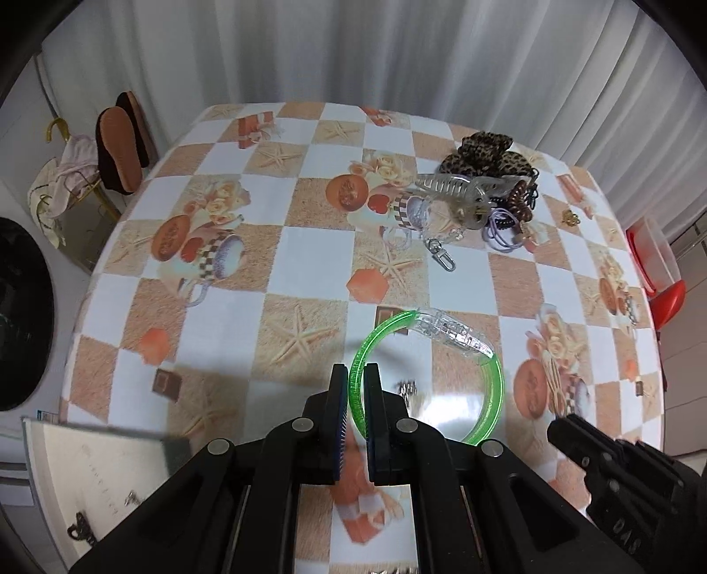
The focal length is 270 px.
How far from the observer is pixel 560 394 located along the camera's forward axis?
187 mm

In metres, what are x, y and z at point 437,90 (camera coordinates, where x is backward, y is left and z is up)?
(-0.410, -0.163, 0.426)

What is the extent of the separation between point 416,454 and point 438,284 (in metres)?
0.172

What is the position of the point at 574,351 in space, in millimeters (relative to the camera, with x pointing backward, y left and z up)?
(-205, -219, -50)

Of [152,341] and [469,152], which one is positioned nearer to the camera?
[152,341]

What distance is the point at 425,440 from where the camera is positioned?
6.9 cm

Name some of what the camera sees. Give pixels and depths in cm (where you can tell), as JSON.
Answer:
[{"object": "keychain clasp", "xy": [442, 258], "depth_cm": 23.1}, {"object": "green translucent bangle", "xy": [493, 389]}, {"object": "grey box", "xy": [89, 477]}]

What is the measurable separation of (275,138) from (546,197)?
1.234ft

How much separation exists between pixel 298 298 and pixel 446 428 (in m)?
0.145

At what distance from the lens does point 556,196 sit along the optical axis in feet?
1.005

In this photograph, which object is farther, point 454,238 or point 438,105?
point 438,105

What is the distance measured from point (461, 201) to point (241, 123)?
1.010 feet

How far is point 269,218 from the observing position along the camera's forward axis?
230 mm

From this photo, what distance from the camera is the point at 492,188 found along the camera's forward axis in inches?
9.76

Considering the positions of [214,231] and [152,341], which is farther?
[214,231]

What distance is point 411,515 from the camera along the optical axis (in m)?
0.143

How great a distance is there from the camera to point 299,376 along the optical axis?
0.178m

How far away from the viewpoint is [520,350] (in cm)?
20.1
